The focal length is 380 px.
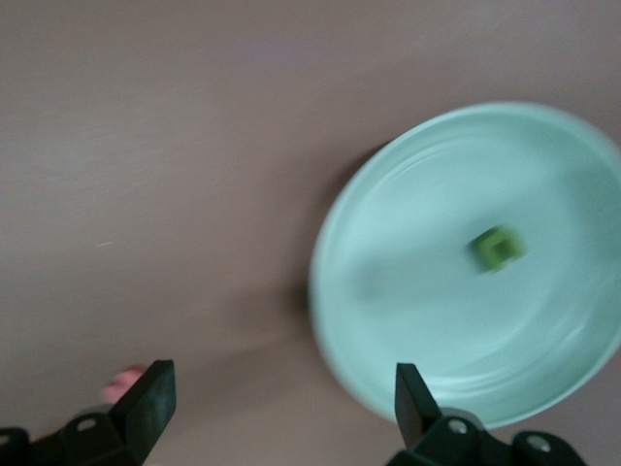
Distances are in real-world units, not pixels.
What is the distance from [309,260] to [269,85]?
0.347ft

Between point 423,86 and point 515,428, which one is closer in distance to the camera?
point 423,86

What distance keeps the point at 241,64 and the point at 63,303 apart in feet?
0.59

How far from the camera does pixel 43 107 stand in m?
0.21

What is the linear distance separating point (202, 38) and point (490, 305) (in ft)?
0.78

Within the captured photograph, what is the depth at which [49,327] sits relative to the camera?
0.23 metres

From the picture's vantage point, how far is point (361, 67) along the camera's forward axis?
0.21m

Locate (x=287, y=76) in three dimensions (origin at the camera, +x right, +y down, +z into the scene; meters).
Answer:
(-0.014, -0.090, 0.212)

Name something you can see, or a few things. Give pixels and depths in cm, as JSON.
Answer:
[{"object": "green plate", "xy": [428, 310], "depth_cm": 24.1}]

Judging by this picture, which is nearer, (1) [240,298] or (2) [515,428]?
(1) [240,298]

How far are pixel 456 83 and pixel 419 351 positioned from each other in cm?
16.8

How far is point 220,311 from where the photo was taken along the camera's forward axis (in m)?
0.24

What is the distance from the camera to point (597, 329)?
238 millimetres

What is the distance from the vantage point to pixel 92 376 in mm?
243

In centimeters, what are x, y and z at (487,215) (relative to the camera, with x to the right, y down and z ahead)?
(10.8, -1.2, 23.2)

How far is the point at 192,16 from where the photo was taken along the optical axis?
0.666ft

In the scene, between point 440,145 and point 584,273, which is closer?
point 440,145

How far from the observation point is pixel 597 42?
0.22 meters
